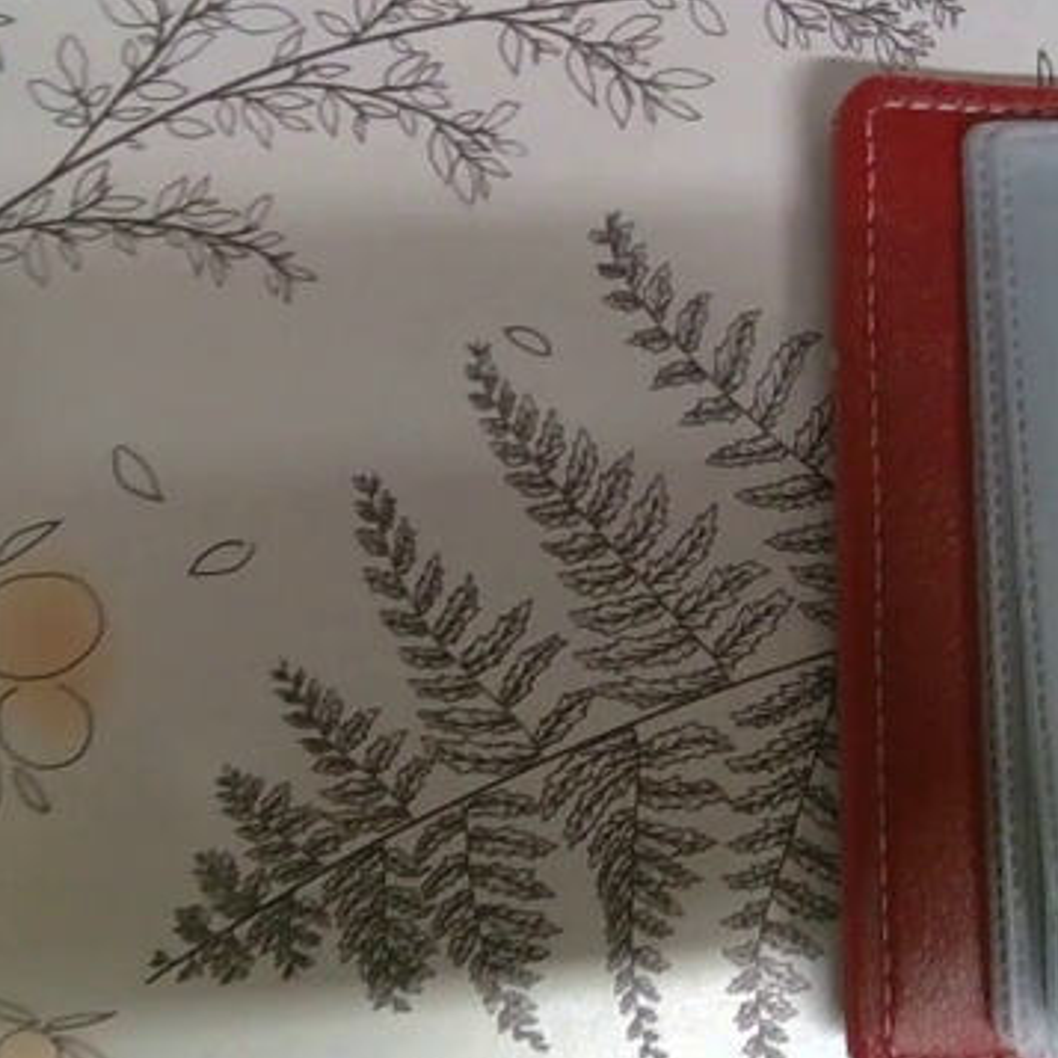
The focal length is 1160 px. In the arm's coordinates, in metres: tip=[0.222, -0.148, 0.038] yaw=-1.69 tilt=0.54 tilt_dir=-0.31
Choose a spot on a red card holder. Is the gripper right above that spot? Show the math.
Red card holder: pixel (920, 1015)
Going straight down, the gripper lands at: (517, 722)
Error right in the picture ≈ 0.041 m
Error up in the picture ≈ -0.030 m
Picture right, in the arm's axes = (cos(yaw), sin(yaw)) = (cos(-1.69), sin(-1.69)) = (-0.119, -0.993)
Picture up, in the arm's axes = (-sin(yaw), cos(yaw)) = (0.993, -0.119)
Move = error right × picture right + error up × picture up = 0.041 × (-0.119, -0.993) + (-0.030) × (0.993, -0.119) = (-0.035, -0.037) m
Goal = tip + move = (0.222, -0.148) + (-0.035, -0.037) = (0.187, -0.185) m
Distance to move = √((-0.035)² + (-0.037)²) = 0.051 m
Lined up (within 0.02 m)? 0.051 ≥ 0.02, so no
